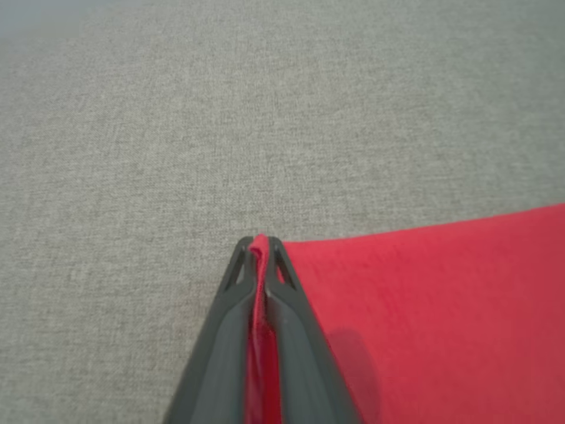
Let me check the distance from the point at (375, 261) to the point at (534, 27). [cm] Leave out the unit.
18.1
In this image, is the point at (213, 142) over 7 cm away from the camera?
Yes
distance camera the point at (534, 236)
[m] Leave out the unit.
0.106
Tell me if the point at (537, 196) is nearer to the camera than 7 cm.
No
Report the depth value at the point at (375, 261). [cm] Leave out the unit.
10.5
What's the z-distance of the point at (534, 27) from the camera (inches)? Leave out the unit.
6.7
